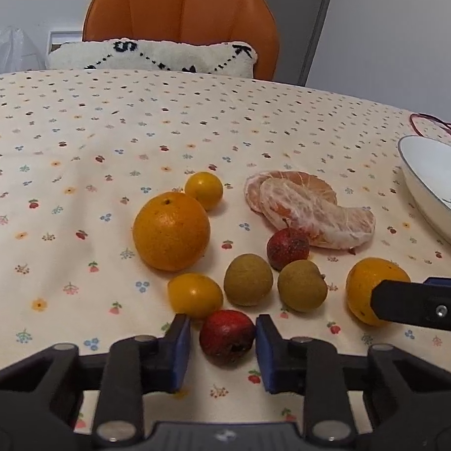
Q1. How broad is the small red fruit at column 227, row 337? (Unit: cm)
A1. Maybe 2.5 centimetres.

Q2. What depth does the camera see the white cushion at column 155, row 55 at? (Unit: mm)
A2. Estimated at 698 millimetres.

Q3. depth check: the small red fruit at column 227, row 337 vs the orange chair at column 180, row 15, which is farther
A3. It would be the orange chair.

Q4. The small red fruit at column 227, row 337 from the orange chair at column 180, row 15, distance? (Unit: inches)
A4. Estimated: 34.4 inches.

